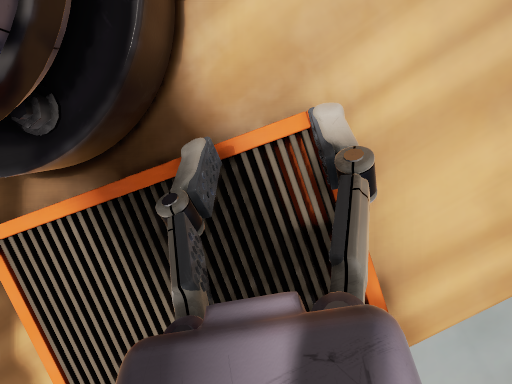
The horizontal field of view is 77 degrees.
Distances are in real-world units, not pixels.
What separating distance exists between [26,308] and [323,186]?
200 millimetres

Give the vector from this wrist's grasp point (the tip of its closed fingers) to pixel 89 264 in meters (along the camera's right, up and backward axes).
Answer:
(-0.104, -0.059, -0.067)

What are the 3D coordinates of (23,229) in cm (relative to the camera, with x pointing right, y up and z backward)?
(-14.0, -2.3, -19.3)

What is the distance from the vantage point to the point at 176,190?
0.114 metres

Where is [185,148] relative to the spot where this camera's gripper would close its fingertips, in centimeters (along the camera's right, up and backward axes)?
(-3.2, 0.4, -0.6)

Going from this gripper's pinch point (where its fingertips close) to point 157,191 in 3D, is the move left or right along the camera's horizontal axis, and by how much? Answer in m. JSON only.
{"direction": "left", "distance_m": 0.059}

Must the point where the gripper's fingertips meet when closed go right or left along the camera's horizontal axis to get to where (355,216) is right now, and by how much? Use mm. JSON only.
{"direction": "right", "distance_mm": 23}

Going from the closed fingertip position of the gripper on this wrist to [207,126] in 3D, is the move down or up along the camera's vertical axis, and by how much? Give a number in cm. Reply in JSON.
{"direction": "up", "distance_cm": 2.8}

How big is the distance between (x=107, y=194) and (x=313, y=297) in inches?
5.48

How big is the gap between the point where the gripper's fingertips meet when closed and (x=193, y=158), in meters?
0.028

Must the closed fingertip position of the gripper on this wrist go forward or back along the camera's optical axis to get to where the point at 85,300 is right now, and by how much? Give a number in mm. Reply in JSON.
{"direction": "forward", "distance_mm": 72}

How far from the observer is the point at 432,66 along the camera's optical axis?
7.39 inches

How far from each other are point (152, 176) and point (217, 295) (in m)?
0.084

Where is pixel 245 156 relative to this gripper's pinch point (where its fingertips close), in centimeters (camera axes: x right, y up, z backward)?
(-0.8, 0.5, -4.6)

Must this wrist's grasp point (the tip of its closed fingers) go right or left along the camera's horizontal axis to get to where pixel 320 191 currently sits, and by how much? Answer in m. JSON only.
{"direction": "right", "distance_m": 0.034}

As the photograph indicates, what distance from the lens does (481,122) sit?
0.627 feet

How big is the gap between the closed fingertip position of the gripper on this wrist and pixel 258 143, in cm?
4.4

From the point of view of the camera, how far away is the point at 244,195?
17.9cm

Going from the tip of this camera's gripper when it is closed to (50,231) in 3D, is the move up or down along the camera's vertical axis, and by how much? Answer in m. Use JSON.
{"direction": "down", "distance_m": 0.038}

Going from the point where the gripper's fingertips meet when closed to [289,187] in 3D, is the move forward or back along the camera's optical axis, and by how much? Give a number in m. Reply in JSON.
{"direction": "forward", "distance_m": 0.071}
